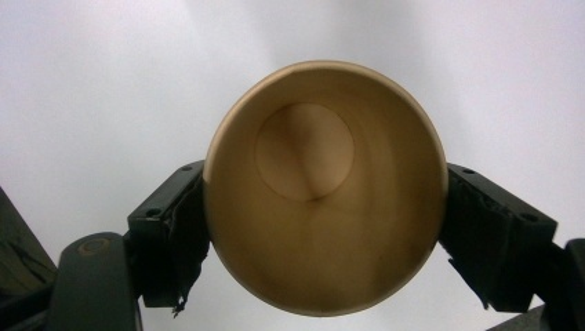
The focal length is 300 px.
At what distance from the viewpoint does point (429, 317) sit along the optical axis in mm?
299

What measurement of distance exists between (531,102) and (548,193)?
91mm

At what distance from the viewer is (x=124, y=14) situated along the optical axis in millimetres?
219

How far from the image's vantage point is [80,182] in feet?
0.785

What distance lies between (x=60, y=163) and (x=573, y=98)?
0.440m

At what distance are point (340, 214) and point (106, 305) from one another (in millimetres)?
115

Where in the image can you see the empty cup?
[304, 151]

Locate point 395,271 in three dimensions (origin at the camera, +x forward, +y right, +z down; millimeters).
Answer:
(91, 31, 32)

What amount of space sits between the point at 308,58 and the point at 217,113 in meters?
0.085

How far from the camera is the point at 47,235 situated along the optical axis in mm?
245

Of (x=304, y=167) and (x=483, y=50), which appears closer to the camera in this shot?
(x=304, y=167)

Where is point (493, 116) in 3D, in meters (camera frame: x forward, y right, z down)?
(0.263, 0.178, -0.043)

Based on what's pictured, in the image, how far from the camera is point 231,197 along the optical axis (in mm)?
100

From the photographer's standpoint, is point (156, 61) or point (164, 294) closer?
point (164, 294)

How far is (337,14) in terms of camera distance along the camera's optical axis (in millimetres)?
233

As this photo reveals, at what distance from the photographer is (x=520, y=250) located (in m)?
0.066

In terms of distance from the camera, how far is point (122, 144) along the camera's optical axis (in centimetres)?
23.7

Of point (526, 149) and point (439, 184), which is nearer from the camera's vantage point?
point (439, 184)
